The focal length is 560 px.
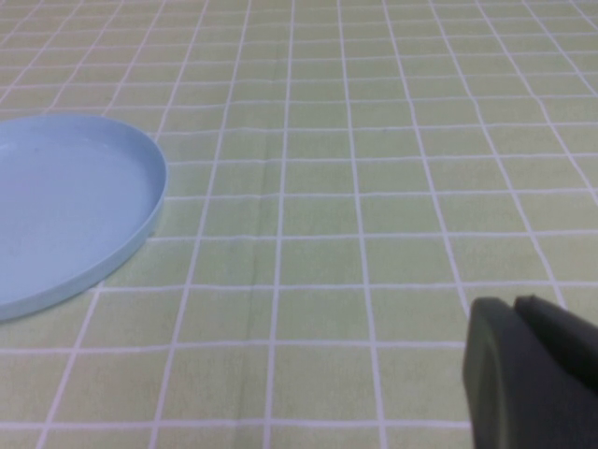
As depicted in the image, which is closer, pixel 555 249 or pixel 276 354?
pixel 276 354

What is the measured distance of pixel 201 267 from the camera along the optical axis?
0.984 feet

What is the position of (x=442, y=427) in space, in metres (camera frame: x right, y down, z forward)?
(0.063, 0.082, 0.234)

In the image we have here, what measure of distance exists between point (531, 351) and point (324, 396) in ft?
0.54

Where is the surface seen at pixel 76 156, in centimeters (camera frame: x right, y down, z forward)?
(-14.1, -4.9, 37.3)

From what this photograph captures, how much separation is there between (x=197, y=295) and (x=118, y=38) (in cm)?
31.2

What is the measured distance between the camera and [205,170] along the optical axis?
1.187ft

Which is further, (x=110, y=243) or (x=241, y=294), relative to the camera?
(x=110, y=243)

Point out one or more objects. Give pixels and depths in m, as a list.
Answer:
- blue plate (64, 205): 0.338 m

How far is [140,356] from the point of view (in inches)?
10.24

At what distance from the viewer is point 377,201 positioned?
33.9 cm

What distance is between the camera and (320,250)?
12.19 inches

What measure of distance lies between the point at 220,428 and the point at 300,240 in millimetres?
116

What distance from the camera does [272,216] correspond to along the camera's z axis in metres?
0.33

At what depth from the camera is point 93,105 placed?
1.379ft

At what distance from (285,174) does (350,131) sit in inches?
2.60

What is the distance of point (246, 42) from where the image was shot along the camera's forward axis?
49.4 cm

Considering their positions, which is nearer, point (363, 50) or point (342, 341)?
point (342, 341)
